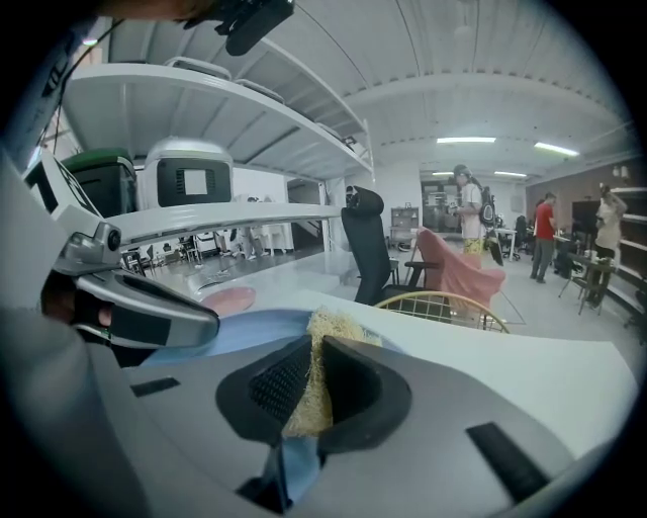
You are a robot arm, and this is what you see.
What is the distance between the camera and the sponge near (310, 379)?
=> 101 mm or so.
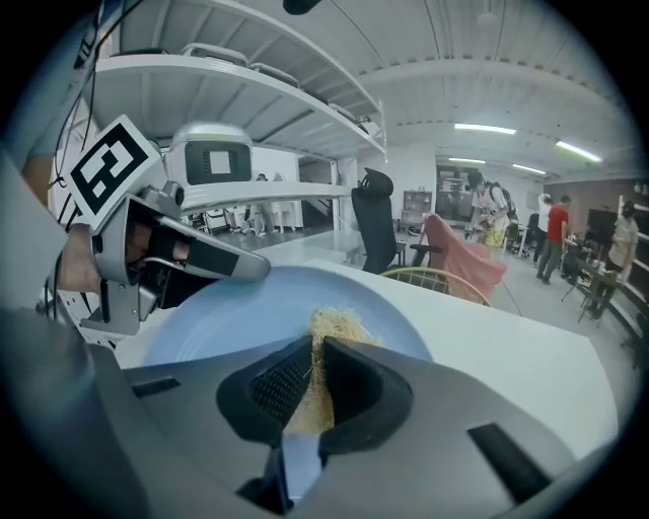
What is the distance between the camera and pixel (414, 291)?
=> 303 mm or so.
